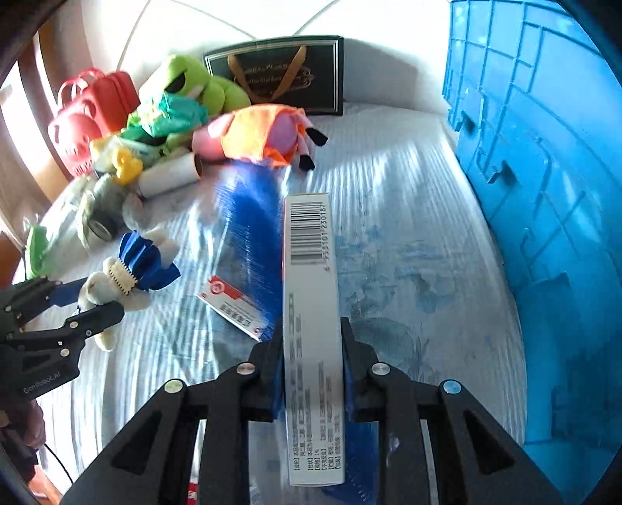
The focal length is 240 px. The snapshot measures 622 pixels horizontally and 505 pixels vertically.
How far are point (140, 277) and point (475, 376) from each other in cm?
29.2

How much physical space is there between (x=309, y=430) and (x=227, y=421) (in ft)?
0.119

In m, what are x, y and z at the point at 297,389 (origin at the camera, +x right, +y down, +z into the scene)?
(-0.005, 0.048, 0.081)

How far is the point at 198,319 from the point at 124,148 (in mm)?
284

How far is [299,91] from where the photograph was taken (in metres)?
0.379

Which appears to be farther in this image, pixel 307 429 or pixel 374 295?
pixel 374 295

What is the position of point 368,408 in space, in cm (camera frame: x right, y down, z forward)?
(1.8, 4.5, 6.3)

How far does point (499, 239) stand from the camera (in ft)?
0.737

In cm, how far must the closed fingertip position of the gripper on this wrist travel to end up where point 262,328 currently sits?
6.8

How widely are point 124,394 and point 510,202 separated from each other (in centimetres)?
44.9

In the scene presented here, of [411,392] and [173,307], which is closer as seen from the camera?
[411,392]

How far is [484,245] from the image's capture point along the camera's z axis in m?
0.233

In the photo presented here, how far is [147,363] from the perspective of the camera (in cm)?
17.8

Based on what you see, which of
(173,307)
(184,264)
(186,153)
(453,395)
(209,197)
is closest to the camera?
(453,395)

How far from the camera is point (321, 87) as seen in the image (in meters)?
0.373

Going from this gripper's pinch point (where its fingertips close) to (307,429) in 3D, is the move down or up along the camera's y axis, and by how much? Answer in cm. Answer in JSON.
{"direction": "down", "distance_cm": 2.5}

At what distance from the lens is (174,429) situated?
0.153ft

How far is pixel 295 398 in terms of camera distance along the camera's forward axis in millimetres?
80

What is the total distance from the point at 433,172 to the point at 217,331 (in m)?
0.354

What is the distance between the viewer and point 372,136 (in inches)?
14.55

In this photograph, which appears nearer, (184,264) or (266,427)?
(266,427)

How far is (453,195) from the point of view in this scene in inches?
11.04

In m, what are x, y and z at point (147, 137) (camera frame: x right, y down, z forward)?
(-0.292, -0.225, 0.311)

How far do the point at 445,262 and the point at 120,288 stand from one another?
30.3 cm

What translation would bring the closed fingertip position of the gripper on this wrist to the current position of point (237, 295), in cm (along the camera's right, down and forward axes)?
(-6.4, -0.9, 6.9)

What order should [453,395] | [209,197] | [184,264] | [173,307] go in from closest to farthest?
[453,395] < [173,307] < [184,264] < [209,197]

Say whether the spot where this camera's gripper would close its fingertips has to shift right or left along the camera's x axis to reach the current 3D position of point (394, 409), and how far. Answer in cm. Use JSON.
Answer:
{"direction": "right", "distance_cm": 2.3}
